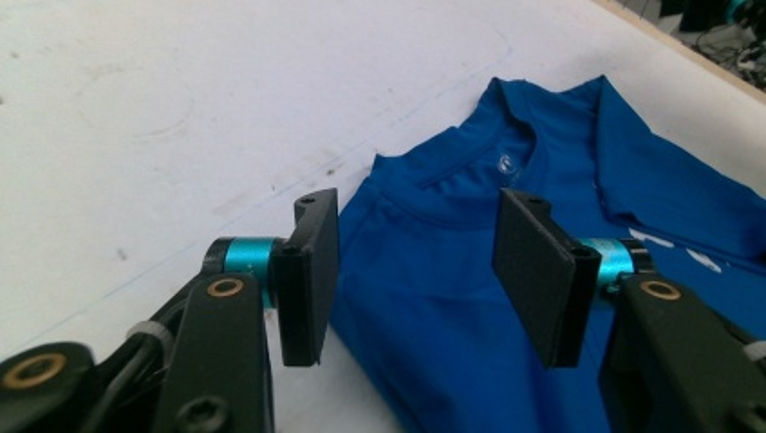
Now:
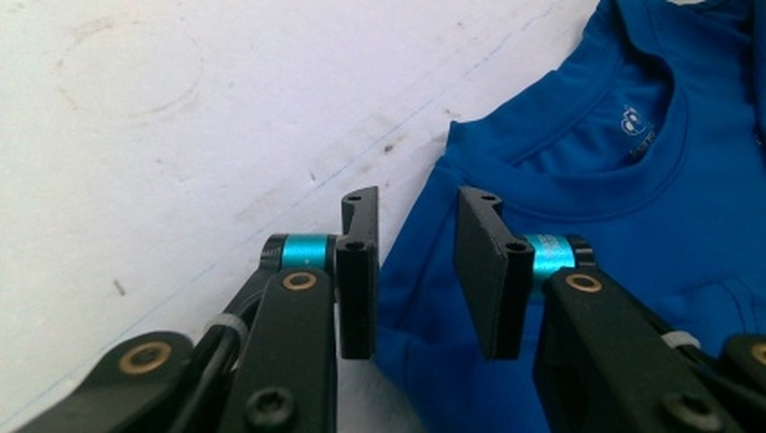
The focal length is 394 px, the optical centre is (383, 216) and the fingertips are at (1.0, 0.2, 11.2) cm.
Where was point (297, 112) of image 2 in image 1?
[263, 142]
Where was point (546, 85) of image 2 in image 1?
[447, 136]
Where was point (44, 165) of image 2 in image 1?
[64, 165]
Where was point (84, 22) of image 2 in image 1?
[99, 65]
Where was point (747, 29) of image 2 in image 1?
[591, 110]
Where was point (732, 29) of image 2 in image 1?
[584, 108]
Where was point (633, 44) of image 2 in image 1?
[511, 113]
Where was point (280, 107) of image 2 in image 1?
[251, 138]
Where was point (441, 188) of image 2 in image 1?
[364, 197]
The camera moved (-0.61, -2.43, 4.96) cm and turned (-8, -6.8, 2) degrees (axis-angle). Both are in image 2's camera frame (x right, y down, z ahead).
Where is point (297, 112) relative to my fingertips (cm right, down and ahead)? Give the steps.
Match in image 1: (263, 142)
Lens distortion: small
Corrected for the turn = (263, 142) rotated by (8, 6.8, -2) degrees = (306, 90)
Disparity in y = 90 - 112 = -22 px
Pixels from centre = 90 - 216 = -126 px
Depth = (focal length * move down - pixels from centre * move ahead) / disparity = (394 * (-2.43) - (-126) * 4.96) / (-22) = (-957.42 - (-624.96)) / (-22) = -332.46 / (-22) = 15.1 cm
Right of the camera = (x - centre x) * depth / focal length = (297 - 383) * 15.1 / 394 = -3.3 cm
Down from the camera = (y - centre y) * depth / focal length = (112 - 216) * 15.1 / 394 = -4.0 cm
Offset = (right, down, depth) - fingertips = (-3.3, -4.0, 15.1) - (1.0, 0.2, 11.2) = (-4.3, -4.2, 3.9) cm
Between the fingers? no
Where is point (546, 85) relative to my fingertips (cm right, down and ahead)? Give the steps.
Match in image 1: (447, 136)
Lens distortion: small
Corrected for the turn = (447, 136) rotated by (8, 6.8, -2) degrees = (496, 70)
Disparity in x = 496 - 546 = -50 px
Pixels from centre = 496 - 383 = 113 px
Depth = (focal length * move right - pixels from centre * move ahead) / disparity = (394 * (-0.61) - 113 * 4.96) / (-50) = (-240.34 - 560.48) / (-50) = -800.82 / (-50) = 16.0 cm
Right of the camera = (x - centre x) * depth / focal length = (546 - 383) * 16.0 / 394 = 6.6 cm
Down from the camera = (y - centre y) * depth / focal length = (85 - 216) * 16.0 / 394 = -5.3 cm
Offset = (right, down, depth) - fingertips = (6.6, -5.3, 16.0) - (1.0, 0.2, 11.2) = (5.6, -5.5, 4.8) cm
Between the fingers? no
